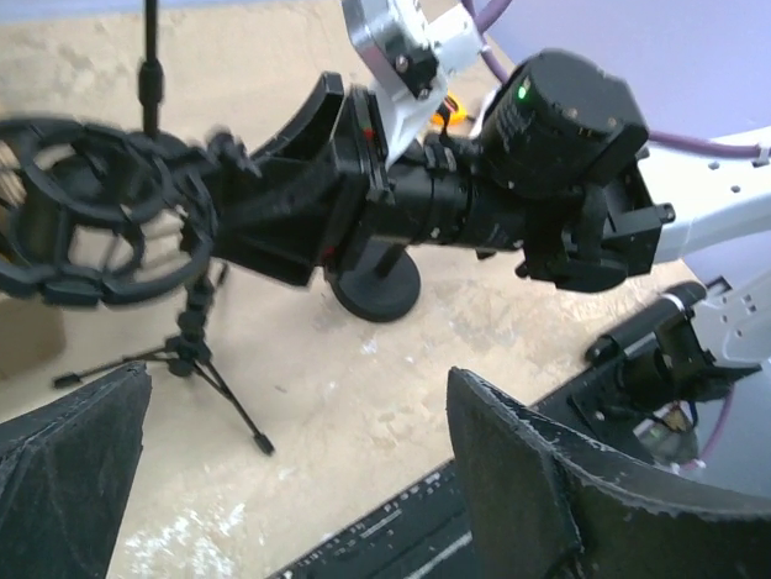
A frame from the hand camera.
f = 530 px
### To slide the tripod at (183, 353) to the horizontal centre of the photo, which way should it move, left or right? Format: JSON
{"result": "right"}

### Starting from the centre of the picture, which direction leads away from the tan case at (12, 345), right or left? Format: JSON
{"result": "right"}

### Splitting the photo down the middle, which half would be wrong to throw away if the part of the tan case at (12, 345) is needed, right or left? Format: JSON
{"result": "left"}

